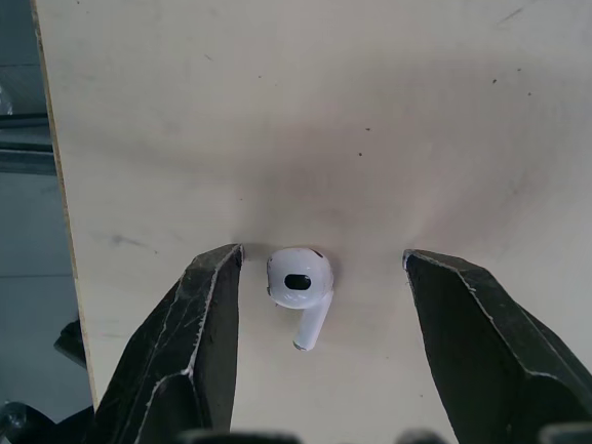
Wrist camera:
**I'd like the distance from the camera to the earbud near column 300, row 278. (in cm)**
10 cm

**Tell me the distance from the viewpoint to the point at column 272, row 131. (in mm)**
97 mm

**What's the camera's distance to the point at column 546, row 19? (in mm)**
84 mm

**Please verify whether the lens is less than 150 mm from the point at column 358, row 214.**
yes

